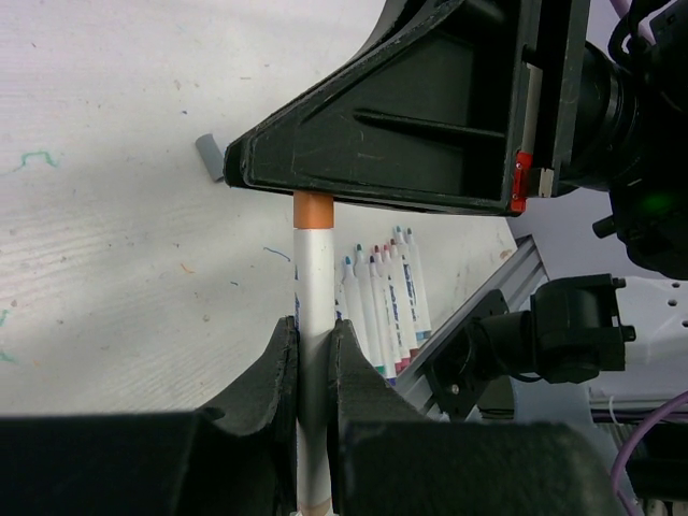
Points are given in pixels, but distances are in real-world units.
If I drew a straight line from the spot at pixel (387,99) to the spot at pixel (153,474), how long would it be? Around 116 mm.
Who is nearer to the camera, the spot at pixel (189,48) or the spot at pixel (112,206)? The spot at pixel (112,206).
Quick one: depth of the spot at pixel (387,99)? Around 125 mm.
Range to the spot at pixel (318,362)? Around 126 mm.
Estimate how far from the lens the spot at pixel (153,474) is. Around 33 mm.
What's the distance between the spot at pixel (112,206) and the spot at pixel (189,48)? Around 140 mm.
Depth estimate for the spot at pixel (145,338), please. Around 228 mm.
What's the depth of the spot at pixel (650,347) in this frame? Around 326 mm.
